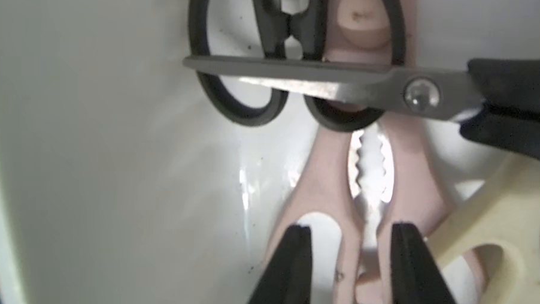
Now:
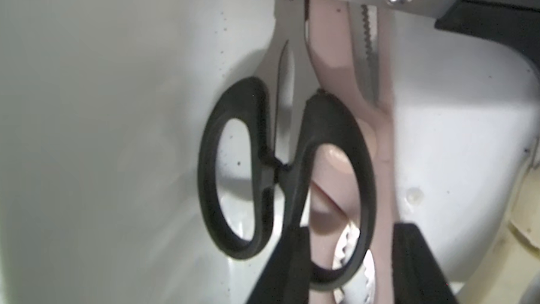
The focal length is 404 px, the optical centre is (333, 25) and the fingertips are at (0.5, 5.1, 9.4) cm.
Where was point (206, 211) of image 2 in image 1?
[206, 83]
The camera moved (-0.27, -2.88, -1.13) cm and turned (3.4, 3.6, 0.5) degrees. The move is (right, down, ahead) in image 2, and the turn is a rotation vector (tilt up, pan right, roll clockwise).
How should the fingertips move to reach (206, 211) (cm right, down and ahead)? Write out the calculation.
In image 1: (206, 83)
Lens distortion: small, but non-square pixels can throw off triangulation
Depth by eye ≈ 12.5 cm
Right of the camera ≈ -4.0 cm
Down from the camera ≈ 5.4 cm
Offset = (right, down, depth) − fingertips = (-4.0, 5.4, 12.5) − (0.5, 5.1, 9.4) = (-4.5, 0.3, 3.1) cm
Between the fingers? no
